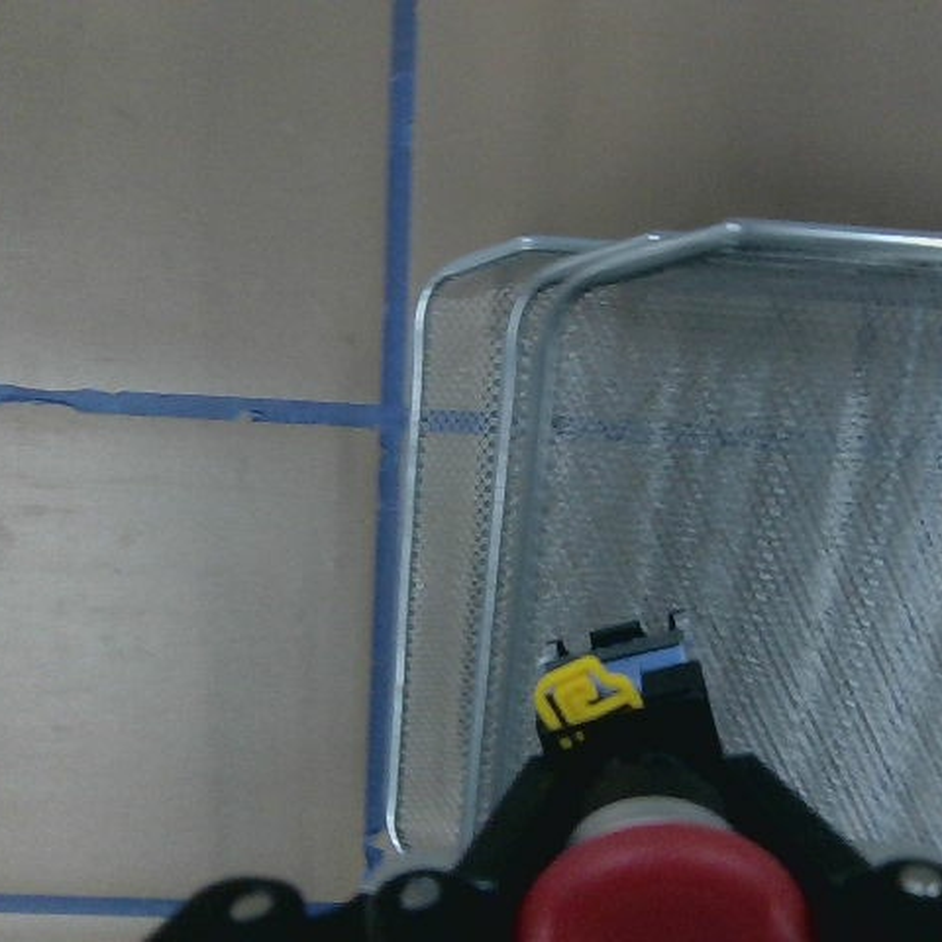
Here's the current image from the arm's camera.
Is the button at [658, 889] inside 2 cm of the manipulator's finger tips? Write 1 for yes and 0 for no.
0
